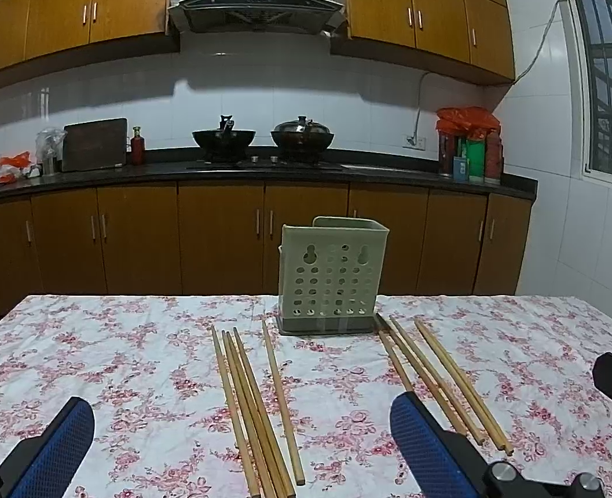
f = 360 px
Using depth, how far is the point at [469, 213] from the point at [516, 458] (centimetres)? Roughly 169.7 centimetres.
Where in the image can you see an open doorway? This photo doesn't show any open doorway.
At which pixel can you see the pale green perforated utensil holder, and how far away, in centimetres? [329, 274], 44.9 centimetres
Please give distance of the point at [272, 440] from the point at [457, 417]. In centimetres, please. I'd say 19.6 centimetres.
